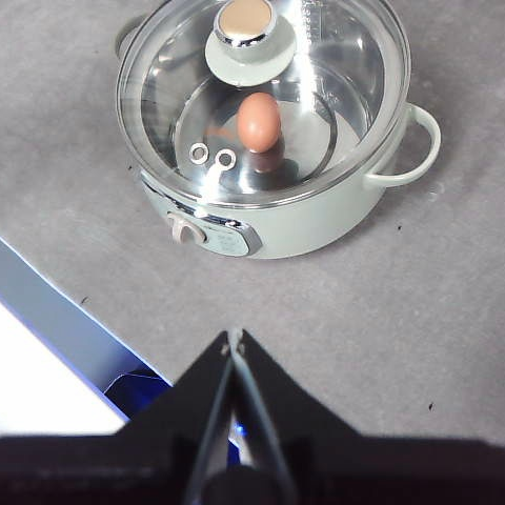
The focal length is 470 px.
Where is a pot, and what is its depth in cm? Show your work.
Pixel: (310, 225)
Edges: (121, 129), (440, 129)
Span in pixels = 440 - 121 = 319 px
Physical span ~ 25.4 cm
Distance from the camera = focal length * physical span / span in pixels = 470 * 25.4 / 319 = 37.4 cm
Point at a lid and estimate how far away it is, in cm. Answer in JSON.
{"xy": [331, 62], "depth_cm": 44.3}
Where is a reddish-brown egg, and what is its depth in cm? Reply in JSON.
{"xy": [258, 121], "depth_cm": 37.0}
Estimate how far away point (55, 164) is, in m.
0.563
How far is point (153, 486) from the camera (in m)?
0.053
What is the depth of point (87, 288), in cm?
50.2
